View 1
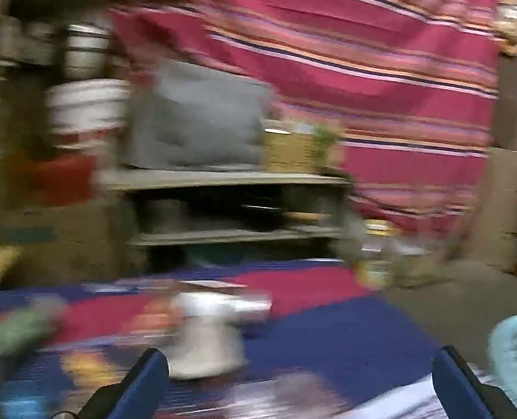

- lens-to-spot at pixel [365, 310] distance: 43 centimeters.
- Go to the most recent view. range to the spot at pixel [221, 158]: 109 centimeters.
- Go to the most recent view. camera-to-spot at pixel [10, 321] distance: 32 centimeters.
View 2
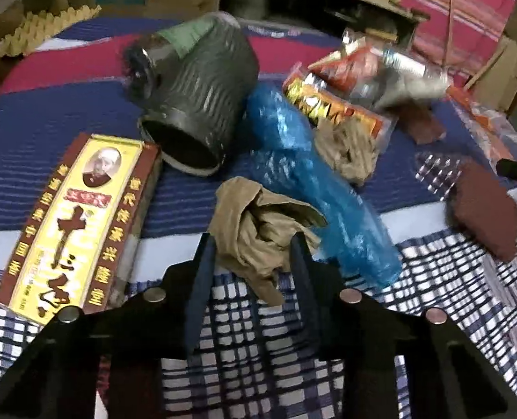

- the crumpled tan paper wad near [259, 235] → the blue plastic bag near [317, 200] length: 3 centimeters.
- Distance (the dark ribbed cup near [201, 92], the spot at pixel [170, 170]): 6 centimeters.
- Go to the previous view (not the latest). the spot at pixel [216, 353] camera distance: 32 centimeters.
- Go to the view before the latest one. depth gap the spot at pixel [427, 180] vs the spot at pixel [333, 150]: 32 centimeters.
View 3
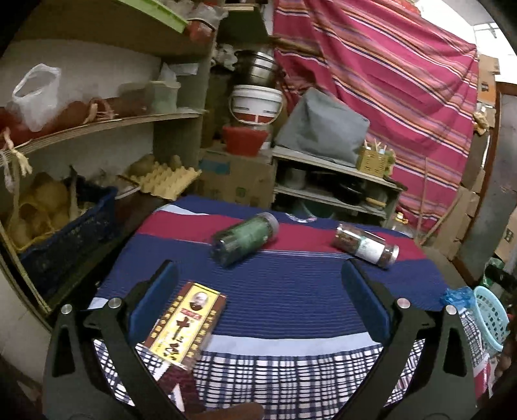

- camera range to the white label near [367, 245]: 36 centimeters.
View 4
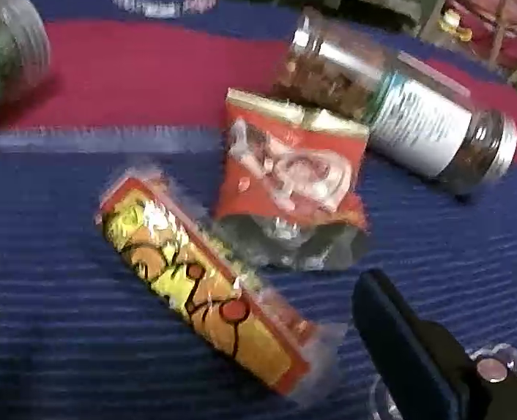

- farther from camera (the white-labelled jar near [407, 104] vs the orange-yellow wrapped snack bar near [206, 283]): The white-labelled jar.
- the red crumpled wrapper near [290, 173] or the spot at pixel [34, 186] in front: The spot at pixel [34, 186].
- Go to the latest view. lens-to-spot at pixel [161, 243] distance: 16 centimeters.
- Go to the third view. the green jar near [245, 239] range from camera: 32 centimeters.
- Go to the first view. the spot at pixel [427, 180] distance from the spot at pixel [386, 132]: 34 centimeters.
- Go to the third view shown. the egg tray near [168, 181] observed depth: 73 centimeters.
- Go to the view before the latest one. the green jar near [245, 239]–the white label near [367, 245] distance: 25 centimeters.
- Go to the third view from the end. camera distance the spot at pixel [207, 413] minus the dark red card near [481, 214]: -8 centimeters.
